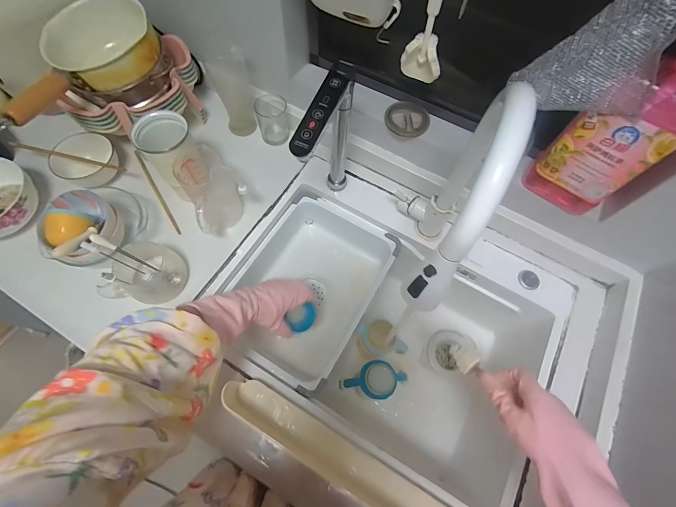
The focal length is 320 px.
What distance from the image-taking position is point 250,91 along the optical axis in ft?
2.147

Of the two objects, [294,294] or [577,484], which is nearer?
[577,484]

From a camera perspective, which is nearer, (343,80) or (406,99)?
(343,80)

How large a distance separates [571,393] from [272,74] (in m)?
0.795

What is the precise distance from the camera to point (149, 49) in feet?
1.875

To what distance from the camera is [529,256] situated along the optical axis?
2.109 ft

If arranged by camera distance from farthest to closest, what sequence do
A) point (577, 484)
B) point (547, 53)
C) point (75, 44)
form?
point (75, 44)
point (547, 53)
point (577, 484)

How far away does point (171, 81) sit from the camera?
2.013 ft

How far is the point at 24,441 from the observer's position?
0.694 feet

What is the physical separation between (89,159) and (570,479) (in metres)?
0.873

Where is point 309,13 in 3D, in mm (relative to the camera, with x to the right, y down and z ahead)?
(-54, -451, 602)

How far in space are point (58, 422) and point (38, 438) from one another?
1.5 cm

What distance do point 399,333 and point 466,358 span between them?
322 millimetres

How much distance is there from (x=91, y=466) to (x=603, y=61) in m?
0.629

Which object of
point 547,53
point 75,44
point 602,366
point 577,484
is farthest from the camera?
point 75,44

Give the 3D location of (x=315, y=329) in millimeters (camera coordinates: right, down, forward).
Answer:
(-49, 164, 692)

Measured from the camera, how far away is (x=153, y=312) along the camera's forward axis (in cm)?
35.2

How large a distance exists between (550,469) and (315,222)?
1.963 ft

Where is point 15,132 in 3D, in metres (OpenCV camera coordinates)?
(-0.652, -0.244, 0.646)

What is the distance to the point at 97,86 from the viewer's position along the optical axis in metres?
0.560

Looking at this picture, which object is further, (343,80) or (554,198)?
(554,198)

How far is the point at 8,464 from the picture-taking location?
0.199 meters

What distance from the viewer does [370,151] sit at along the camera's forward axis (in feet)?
2.178
